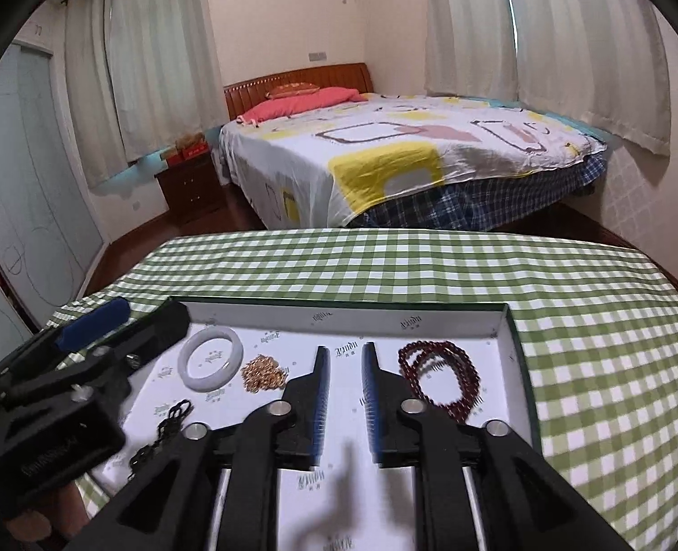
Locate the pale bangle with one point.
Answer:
[211, 358]

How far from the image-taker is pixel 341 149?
467 mm

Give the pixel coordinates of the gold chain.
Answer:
[263, 374]

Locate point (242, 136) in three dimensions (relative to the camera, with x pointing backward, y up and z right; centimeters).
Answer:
(-116.4, 67.6, -46.6)

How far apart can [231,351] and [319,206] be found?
29.1 cm

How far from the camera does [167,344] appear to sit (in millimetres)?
97

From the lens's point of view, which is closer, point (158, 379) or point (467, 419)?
point (467, 419)

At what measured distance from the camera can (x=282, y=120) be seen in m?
1.423

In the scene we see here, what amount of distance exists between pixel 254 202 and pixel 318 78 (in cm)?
166.7

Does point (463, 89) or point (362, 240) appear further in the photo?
point (463, 89)

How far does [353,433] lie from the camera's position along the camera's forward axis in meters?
0.162

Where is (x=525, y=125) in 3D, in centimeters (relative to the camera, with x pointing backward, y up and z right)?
(-75.3, 57.2, 69.1)

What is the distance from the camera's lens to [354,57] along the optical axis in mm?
2088

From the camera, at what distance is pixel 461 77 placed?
4.249 ft

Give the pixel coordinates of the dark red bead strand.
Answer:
(436, 380)

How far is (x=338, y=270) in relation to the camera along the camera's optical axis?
33.1 centimetres

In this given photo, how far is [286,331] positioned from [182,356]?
10.8cm

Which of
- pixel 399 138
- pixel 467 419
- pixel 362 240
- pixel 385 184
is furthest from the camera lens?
pixel 399 138

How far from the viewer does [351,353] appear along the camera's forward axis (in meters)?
0.214

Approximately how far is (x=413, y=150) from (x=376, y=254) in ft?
0.756

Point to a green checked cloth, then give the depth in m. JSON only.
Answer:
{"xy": [432, 263], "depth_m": 0.313}

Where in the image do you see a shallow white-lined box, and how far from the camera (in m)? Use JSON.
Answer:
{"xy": [342, 315], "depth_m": 0.221}
